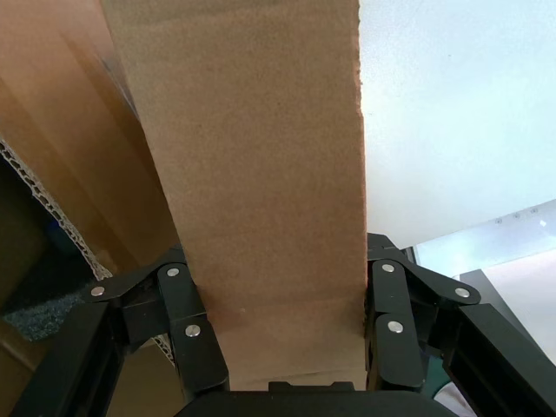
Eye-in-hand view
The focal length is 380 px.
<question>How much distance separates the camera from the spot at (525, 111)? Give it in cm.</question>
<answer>33.3</answer>
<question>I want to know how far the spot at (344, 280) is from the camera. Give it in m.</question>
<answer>0.117</answer>
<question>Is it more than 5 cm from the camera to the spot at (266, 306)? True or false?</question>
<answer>True.</answer>
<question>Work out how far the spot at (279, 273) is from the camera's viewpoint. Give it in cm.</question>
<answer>11.6</answer>
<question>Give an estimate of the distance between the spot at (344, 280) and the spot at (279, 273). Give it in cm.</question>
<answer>2.0</answer>
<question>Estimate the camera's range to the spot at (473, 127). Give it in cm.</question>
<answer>33.9</answer>
